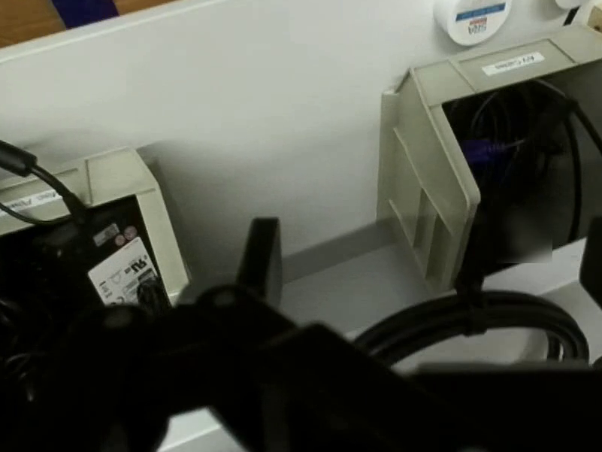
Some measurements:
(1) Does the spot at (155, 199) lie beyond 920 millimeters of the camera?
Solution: Nope
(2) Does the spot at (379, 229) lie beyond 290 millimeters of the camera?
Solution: Yep
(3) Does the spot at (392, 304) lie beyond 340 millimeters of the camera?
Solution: Yep
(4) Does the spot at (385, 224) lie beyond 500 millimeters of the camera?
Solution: Yep
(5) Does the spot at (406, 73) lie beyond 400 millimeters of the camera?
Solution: Yep
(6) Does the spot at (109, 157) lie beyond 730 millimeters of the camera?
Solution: Nope
